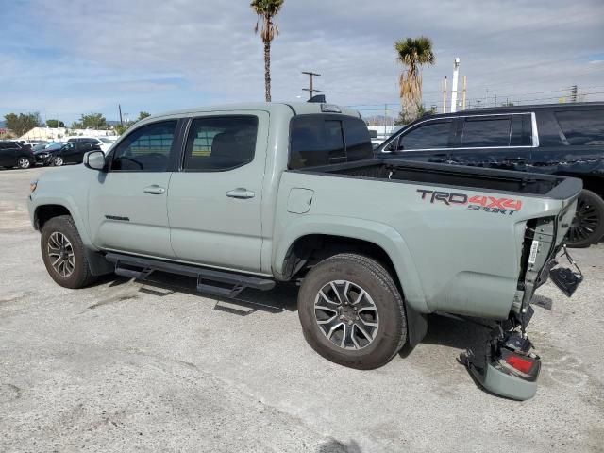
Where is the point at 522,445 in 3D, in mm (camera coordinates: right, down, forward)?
(1199, 1194, 2701)

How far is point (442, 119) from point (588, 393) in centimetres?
499

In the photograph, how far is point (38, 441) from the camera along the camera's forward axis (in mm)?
2768

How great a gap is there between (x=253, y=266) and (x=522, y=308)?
1968mm

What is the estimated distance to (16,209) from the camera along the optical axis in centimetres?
1148

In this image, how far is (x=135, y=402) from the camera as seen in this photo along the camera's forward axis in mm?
3150

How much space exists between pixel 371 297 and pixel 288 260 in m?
0.72

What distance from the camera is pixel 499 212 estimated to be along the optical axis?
2836 mm

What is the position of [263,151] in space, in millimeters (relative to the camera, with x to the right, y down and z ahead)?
(-294, -577, 3818)

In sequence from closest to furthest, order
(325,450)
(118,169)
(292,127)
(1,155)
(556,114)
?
(325,450)
(292,127)
(118,169)
(556,114)
(1,155)

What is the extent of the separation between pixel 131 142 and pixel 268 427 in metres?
3.08

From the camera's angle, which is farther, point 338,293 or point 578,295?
point 578,295

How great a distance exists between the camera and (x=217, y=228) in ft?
13.4

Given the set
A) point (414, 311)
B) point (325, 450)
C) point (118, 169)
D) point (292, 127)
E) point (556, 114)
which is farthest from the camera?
point (556, 114)

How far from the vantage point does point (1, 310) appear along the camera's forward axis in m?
4.84

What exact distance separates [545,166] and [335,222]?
445 centimetres

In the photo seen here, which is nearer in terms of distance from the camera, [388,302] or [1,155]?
[388,302]

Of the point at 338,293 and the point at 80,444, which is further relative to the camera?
the point at 338,293

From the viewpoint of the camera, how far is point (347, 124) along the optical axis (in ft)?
15.8

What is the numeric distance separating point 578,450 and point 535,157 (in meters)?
4.86

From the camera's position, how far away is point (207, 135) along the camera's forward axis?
4238 millimetres

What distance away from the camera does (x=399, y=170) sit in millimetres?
4977

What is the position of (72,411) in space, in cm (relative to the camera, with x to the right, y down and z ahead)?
(-141, 114, 304)
